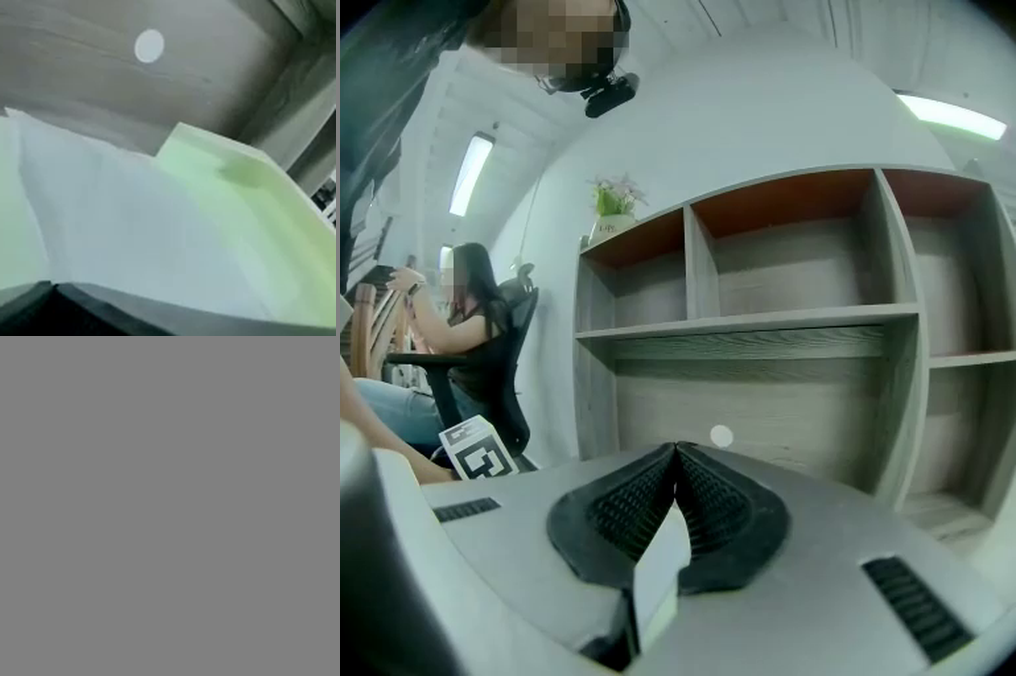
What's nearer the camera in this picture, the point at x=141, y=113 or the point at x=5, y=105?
point at x=5, y=105
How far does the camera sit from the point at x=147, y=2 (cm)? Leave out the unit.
30.3
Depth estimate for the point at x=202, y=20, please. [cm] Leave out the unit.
36.3
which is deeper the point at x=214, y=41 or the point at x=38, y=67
point at x=214, y=41
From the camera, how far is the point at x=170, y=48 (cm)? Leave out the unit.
36.7
